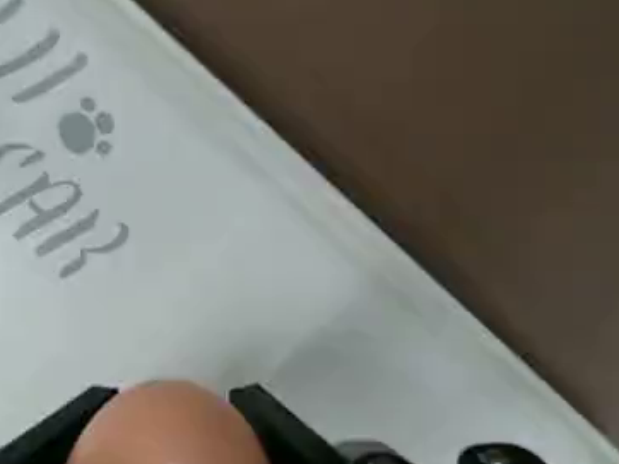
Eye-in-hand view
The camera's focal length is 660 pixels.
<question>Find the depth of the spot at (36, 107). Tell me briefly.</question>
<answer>173 mm from the camera.</answer>
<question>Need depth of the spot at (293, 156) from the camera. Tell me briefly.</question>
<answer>Somewhere near 186 mm.</answer>
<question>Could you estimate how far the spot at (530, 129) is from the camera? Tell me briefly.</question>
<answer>Roughly 208 mm from the viewpoint.</answer>
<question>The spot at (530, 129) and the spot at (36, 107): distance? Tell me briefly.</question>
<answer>Approximately 146 mm.</answer>
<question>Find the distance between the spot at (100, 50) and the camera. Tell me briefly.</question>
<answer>It's 173 mm away.</answer>
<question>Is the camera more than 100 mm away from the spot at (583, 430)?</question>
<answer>yes</answer>
